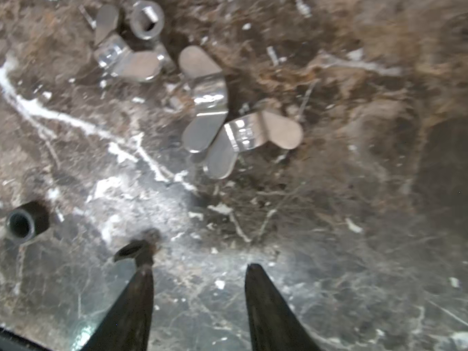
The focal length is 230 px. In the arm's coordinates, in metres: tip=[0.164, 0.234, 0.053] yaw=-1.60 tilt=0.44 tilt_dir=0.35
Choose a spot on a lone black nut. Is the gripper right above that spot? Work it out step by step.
Lone black nut: pixel (22, 223)
Going straight down, the gripper lands at: (210, 231)
Offset right in the picture: about -0.120 m
Offset up in the picture: about 0.001 m
Picture right, in the arm's axes = (cos(yaw), sin(yaw)) = (cos(-1.60), sin(-1.60)) = (-0.029, -1.000)
Picture up, in the arm's axes = (-sin(yaw), cos(yaw)) = (1.000, -0.029)
Move = offset right * picture right + offset up * picture up = -0.120 * (-0.029, -1.000) + 0.001 * (1.000, -0.029) = (0.004, 0.120) m
New position = tip + move = (0.164, 0.234) + (0.004, 0.120) = (0.168, 0.354) m
Distance to move = sqrt(0.004^2 + 0.120^2) = 0.120 m
Lined up (within 0.02 m)? 0.120 >= 0.02, so no
